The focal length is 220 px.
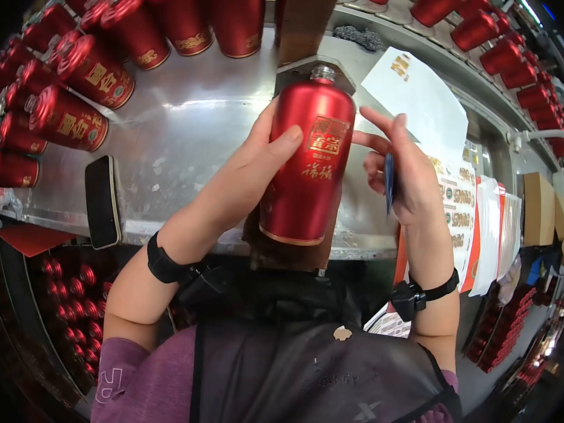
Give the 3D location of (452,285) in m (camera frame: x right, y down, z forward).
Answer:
(0.227, 0.098, 0.211)

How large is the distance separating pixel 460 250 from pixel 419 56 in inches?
18.22

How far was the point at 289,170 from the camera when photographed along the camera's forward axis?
0.657ft

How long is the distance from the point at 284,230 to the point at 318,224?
0.036 meters

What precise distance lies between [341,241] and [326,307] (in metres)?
0.105

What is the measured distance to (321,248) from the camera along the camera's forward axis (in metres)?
0.269

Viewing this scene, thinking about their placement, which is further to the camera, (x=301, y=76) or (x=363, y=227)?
(x=363, y=227)

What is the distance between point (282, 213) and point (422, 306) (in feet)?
0.752

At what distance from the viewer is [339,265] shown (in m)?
0.441

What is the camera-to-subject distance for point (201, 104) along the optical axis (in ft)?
0.988

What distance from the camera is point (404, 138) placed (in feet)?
0.604

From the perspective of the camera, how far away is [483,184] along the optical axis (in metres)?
0.350

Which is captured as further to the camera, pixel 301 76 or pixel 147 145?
pixel 147 145

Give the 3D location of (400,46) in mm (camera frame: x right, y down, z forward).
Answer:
(268, -379, 331)

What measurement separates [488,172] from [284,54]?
2.253 ft

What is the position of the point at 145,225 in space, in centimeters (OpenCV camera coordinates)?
(-21.2, 2.0, 28.8)

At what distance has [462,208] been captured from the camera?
0.335m

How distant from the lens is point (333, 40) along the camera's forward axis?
0.322m

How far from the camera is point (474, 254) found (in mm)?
352

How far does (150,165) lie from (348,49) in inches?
16.50
